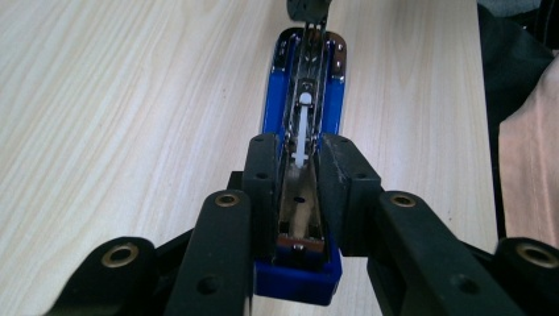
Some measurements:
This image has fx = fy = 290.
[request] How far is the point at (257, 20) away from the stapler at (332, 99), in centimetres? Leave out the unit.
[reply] 10.9
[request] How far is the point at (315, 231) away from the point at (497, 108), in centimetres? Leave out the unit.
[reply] 24.8
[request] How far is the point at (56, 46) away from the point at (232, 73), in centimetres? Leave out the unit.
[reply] 14.9
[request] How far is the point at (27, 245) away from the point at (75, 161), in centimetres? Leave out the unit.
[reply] 5.7
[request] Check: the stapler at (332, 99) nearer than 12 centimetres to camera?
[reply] no
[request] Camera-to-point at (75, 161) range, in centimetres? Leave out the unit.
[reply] 19.4
